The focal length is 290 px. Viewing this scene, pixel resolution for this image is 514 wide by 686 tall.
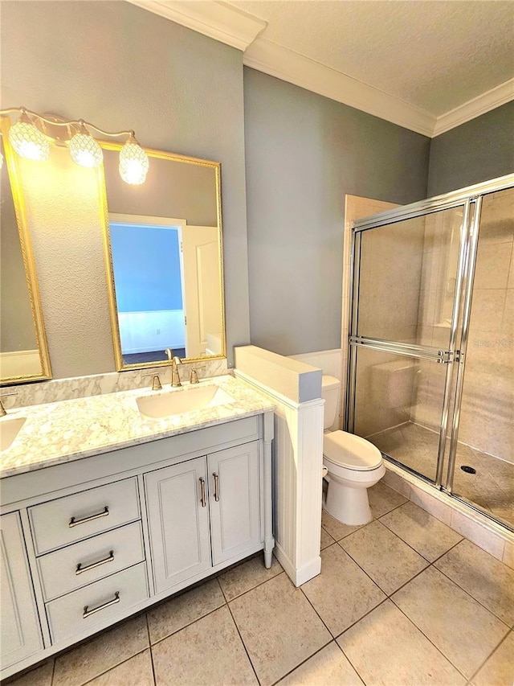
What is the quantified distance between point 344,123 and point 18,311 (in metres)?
2.22

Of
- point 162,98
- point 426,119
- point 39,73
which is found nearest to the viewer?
point 39,73

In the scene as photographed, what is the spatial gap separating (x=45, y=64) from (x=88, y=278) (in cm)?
83

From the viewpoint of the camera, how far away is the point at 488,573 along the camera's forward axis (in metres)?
1.37

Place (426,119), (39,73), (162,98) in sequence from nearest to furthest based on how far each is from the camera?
(39,73), (162,98), (426,119)

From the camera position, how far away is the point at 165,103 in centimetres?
135

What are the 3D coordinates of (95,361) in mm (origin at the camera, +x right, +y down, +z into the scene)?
(-769, 88, 1360)

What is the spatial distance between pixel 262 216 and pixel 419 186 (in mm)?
1571

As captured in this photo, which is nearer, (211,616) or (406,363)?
(211,616)

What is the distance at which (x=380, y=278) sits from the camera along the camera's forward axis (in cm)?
225

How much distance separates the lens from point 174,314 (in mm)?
1564

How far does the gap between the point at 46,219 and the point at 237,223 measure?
88cm

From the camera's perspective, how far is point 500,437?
2139mm

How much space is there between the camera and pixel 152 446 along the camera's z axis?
1046 mm

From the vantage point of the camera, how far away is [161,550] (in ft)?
3.69

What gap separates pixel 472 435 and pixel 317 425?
1.85 meters

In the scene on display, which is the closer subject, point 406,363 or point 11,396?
point 11,396

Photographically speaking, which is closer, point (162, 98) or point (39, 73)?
point (39, 73)

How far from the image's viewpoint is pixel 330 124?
1.90 meters

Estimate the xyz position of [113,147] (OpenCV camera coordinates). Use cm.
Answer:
(-64, -87, 128)

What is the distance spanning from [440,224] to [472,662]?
232cm

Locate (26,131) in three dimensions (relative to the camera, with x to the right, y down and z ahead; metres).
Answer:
(-0.85, -0.78, 1.05)

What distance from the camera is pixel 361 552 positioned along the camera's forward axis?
1487 mm
